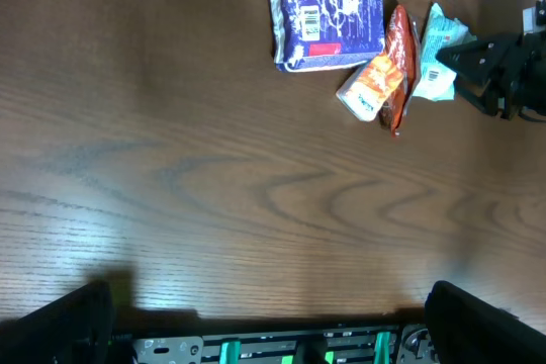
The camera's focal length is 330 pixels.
Is the barcode at 311,14 on the gripper's line, within 1.6 in?

no

Is the purple packet at 330,30 on the gripper's line, within 2 in?

no

What is the projected distance from the fingertips to the barcode at 311,14 along the approach direction in inches?

The approach depth from the fingertips to the barcode at 311,14 is about 12.2 in.

